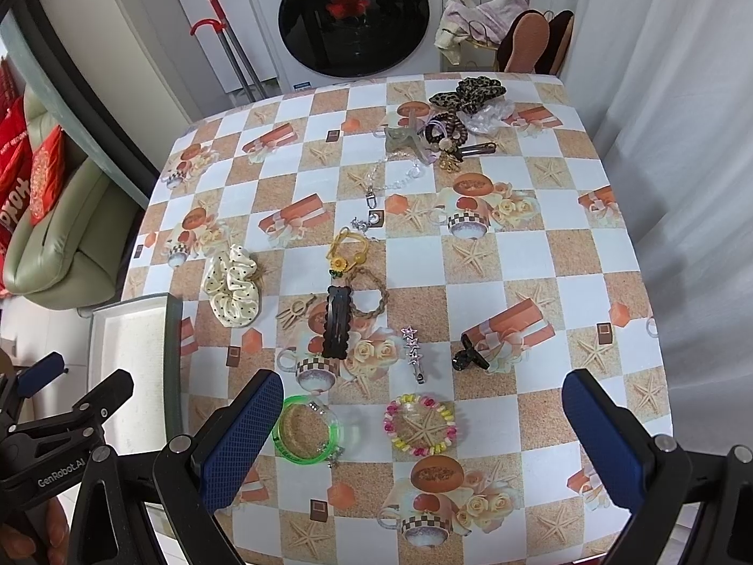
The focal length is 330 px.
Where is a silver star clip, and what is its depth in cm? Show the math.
Pixel: (415, 353)
Edges: (407, 326), (422, 383)
Size in pixels = sqrt((422 - 407)^2 + (383 - 326)^2) = 59 px
Physical size ≈ 6.3 cm
Depth = focal length * physical size / size in pixels = 330 * 6.3 / 59 = 35.2 cm
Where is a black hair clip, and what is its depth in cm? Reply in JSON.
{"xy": [337, 322], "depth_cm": 35.4}
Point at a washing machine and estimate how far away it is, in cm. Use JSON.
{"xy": [344, 4], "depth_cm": 74.6}
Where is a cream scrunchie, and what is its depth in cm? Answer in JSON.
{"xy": [232, 292], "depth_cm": 36.1}
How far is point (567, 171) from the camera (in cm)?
43.1
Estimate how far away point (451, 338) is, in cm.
35.0
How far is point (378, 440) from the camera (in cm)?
31.0
